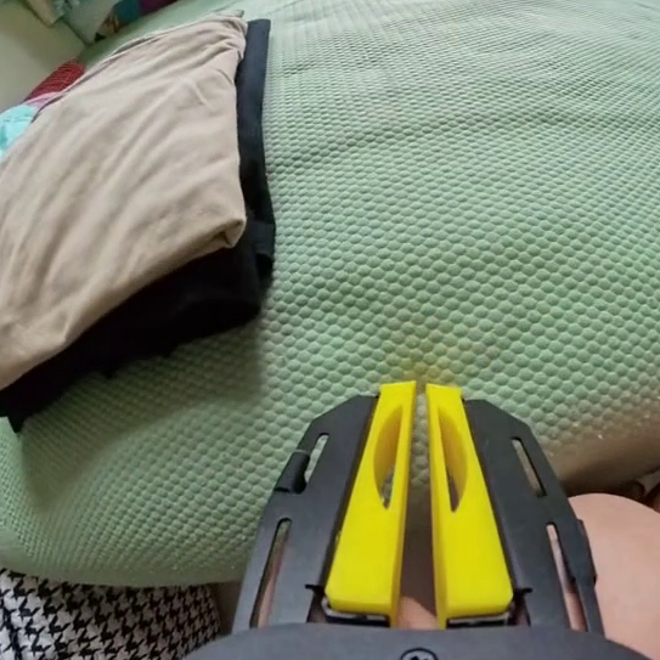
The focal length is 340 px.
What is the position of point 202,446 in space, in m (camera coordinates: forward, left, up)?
(0.212, 0.087, -0.071)

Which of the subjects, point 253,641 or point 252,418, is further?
point 252,418

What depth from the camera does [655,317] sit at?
14.2cm

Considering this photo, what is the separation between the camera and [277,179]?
27.0 centimetres

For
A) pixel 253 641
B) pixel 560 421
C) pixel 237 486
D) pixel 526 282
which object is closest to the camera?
pixel 253 641

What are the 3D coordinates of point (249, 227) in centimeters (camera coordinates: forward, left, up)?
(22.5, 5.4, 6.7)

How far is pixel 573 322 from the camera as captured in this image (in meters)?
0.158

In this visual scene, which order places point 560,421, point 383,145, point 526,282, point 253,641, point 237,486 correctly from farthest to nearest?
point 383,145, point 237,486, point 526,282, point 560,421, point 253,641

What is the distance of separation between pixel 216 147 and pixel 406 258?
14.4cm

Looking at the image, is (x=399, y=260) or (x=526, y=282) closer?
(x=526, y=282)

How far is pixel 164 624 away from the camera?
0.431 metres

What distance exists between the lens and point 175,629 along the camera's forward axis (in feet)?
1.470

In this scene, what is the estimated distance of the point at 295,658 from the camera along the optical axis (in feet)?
0.130

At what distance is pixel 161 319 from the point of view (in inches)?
7.73

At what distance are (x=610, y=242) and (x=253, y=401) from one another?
0.813ft

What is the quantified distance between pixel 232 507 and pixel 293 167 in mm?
251

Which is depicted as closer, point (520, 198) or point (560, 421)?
point (560, 421)

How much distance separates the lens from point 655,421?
13.5 cm

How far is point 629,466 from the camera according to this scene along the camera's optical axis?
0.148 meters

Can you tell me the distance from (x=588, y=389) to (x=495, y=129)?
206 millimetres

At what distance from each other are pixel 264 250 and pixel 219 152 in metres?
0.072

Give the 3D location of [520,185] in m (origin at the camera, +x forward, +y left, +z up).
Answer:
(0.197, -0.119, 0.104)

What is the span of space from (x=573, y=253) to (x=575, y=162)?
0.088 meters
